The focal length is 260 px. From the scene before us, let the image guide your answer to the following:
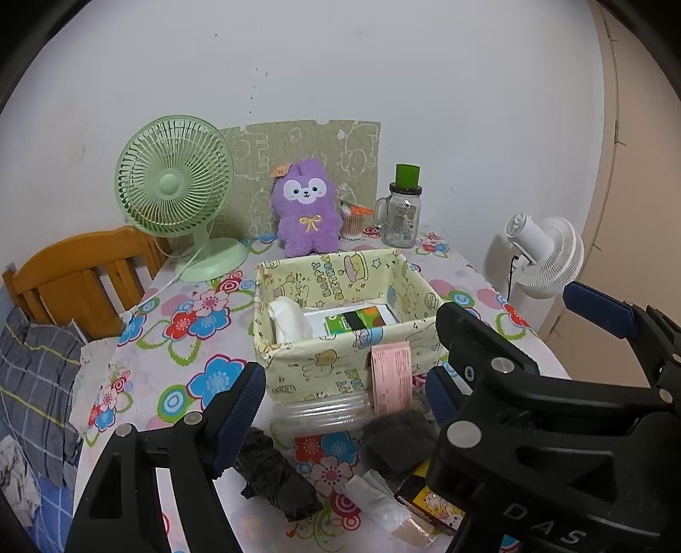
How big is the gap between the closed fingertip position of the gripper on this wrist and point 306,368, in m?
0.11

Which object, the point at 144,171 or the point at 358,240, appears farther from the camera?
the point at 358,240

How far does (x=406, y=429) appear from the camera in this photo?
214 mm

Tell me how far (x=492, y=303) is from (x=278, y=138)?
0.56 meters

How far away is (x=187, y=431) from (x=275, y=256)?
507 millimetres

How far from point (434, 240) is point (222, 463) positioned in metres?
0.65

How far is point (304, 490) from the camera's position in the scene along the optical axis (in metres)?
0.17

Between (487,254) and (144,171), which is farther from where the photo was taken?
(487,254)

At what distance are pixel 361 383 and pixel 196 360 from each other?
226 millimetres

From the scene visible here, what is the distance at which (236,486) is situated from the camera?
190 mm

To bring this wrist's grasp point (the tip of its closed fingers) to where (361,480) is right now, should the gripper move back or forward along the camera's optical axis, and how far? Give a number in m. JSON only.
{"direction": "forward", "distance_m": 0.056}

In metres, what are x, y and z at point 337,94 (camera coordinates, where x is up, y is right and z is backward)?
(0.463, -0.013, -0.463)

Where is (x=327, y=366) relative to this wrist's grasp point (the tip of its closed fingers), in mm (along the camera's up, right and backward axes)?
(-29, -15, -108)

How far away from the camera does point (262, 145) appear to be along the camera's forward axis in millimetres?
503

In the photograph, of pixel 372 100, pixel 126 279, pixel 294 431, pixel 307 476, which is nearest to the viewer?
pixel 307 476

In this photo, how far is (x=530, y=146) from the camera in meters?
0.60

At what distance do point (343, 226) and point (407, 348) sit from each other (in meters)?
0.42

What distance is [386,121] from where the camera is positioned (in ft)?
1.71

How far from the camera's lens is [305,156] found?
1.779 feet

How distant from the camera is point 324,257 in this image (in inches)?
13.49

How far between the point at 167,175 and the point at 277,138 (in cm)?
29.4

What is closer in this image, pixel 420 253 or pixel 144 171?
pixel 144 171

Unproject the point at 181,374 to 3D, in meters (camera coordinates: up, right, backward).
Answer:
(-0.103, -0.218, -0.292)

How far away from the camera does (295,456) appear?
0.733 feet

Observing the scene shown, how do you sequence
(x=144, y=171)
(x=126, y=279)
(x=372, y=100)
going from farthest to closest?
(x=126, y=279) → (x=372, y=100) → (x=144, y=171)

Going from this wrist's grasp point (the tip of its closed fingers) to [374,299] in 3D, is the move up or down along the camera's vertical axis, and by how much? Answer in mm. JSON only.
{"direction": "up", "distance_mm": 32}

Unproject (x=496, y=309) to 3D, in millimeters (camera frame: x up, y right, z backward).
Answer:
(-20, 274, -410)
